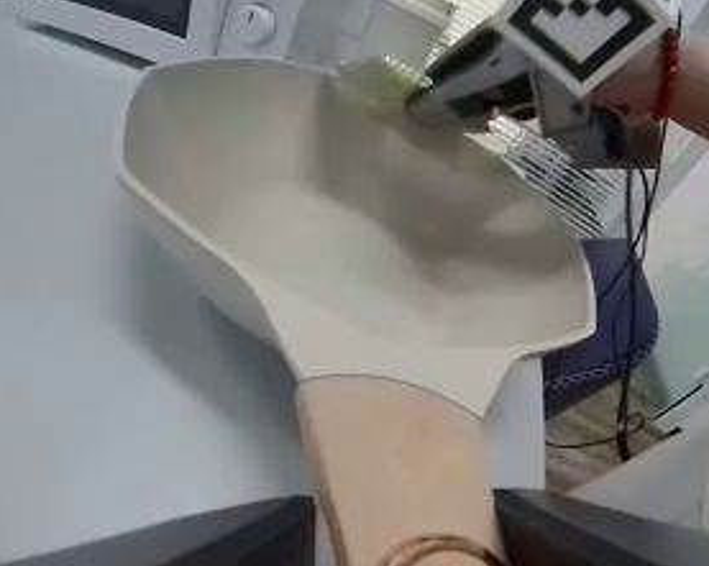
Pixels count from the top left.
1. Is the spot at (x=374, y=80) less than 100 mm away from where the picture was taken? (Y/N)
N.
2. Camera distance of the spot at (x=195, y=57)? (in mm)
381 mm.
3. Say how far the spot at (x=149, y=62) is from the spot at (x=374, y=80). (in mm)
322 mm.
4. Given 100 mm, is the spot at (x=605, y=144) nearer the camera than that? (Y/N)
N.
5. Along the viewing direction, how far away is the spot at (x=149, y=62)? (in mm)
417 mm.
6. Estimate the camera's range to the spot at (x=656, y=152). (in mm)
211 mm.
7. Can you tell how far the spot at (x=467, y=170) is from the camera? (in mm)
302 mm.
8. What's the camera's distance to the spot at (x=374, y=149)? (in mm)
310 mm.
